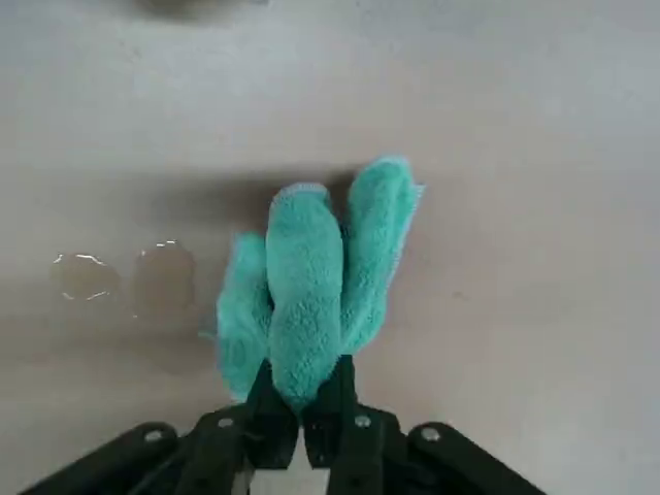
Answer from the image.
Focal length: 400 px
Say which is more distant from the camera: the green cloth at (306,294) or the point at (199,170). Probably the point at (199,170).
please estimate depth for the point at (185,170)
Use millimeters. It's 231mm away.
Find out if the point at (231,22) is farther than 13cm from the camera Yes
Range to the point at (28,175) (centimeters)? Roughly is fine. Close to 21cm.
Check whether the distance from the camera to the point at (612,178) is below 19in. Yes
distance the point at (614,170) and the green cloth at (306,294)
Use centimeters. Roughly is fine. I'd say 28cm.
